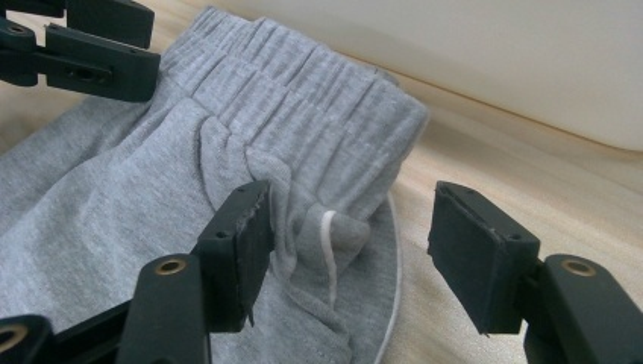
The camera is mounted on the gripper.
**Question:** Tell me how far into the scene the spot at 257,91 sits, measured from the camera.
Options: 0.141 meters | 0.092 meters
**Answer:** 0.141 meters

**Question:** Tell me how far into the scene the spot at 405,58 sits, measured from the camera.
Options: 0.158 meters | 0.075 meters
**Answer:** 0.158 meters

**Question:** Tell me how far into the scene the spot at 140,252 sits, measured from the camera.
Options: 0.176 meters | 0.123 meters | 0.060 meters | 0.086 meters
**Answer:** 0.123 meters

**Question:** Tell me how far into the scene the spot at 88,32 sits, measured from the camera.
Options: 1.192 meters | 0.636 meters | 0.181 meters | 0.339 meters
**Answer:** 0.181 meters

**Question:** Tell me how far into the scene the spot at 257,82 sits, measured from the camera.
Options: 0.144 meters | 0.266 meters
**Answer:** 0.144 meters

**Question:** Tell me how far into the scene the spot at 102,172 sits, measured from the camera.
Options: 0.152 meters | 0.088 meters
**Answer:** 0.152 meters

